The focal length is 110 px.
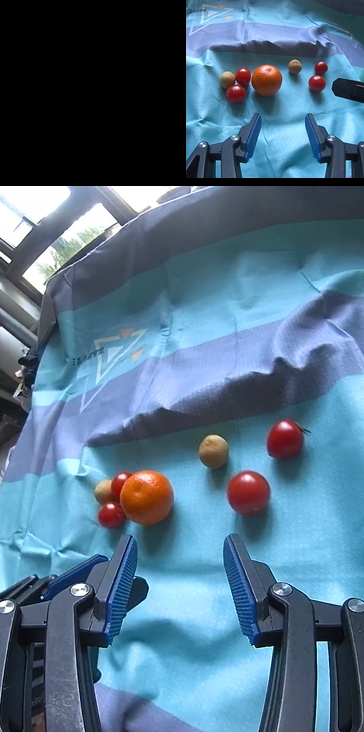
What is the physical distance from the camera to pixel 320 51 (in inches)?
9.43

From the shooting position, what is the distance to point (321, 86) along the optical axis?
18.5cm

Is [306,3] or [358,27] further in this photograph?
[358,27]

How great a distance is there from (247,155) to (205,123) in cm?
7.8

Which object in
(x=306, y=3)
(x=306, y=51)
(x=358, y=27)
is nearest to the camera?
(x=306, y=51)

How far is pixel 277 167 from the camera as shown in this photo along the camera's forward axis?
0.365 ft

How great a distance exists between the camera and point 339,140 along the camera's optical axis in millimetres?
69

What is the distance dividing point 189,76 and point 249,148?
0.146 metres

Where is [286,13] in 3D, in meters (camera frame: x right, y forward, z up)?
(0.038, 0.357, 0.282)

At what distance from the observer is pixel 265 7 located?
0.349 metres

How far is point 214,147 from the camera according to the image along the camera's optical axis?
0.237 ft

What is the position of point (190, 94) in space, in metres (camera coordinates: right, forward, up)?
(-0.120, 0.128, -0.008)

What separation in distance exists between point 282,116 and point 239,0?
0.442 m

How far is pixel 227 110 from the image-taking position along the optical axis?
15.3 cm

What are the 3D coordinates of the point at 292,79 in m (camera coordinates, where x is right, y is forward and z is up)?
(0.033, 0.209, 0.018)

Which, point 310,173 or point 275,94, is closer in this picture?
point 310,173

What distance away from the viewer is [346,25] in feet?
1.525

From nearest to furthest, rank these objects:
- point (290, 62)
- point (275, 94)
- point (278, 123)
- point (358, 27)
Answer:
point (278, 123), point (275, 94), point (290, 62), point (358, 27)

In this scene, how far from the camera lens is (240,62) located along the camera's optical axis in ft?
0.627

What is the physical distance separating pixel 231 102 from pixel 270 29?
22.7 cm

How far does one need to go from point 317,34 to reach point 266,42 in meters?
0.185

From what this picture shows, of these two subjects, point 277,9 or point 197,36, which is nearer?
point 197,36

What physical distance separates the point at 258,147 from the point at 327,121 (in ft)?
0.383
